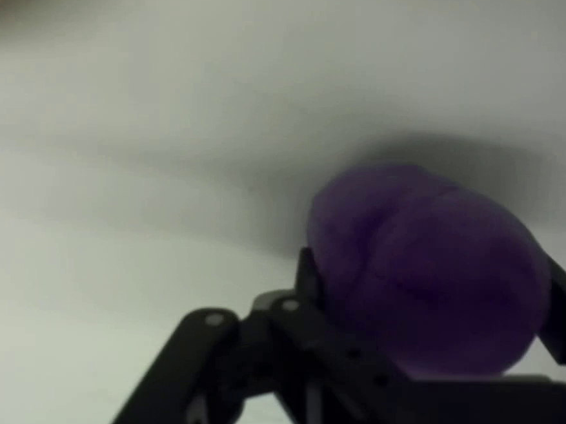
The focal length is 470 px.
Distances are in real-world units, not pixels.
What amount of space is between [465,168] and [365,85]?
0.052 metres

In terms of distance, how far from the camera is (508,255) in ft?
0.404

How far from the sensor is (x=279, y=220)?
0.183 metres

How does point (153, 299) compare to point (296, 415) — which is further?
point (153, 299)

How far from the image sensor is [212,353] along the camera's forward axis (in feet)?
0.339

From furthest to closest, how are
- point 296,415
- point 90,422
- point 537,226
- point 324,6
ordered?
point 90,422 → point 537,226 → point 324,6 → point 296,415

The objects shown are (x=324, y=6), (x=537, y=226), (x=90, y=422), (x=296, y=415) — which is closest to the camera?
(x=296, y=415)

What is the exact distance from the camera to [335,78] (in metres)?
0.165

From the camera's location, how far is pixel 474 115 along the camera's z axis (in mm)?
171

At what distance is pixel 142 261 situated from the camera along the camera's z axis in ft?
0.611

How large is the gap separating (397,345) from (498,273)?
33mm

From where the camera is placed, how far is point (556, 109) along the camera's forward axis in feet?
0.562

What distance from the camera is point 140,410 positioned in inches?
3.50

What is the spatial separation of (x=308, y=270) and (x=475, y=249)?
48 mm

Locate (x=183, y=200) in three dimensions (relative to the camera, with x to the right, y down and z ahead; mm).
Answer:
(-36, -4, 178)

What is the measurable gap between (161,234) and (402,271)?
9.7cm

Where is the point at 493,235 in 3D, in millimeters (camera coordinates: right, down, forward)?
(57, 6, 124)

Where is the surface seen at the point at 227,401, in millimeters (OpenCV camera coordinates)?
(-13, 46, 116)

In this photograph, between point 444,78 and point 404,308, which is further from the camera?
point 444,78

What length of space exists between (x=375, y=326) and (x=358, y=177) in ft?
0.180

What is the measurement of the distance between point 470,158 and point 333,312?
90 millimetres

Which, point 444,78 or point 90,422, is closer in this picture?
point 444,78

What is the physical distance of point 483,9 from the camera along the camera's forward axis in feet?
0.520
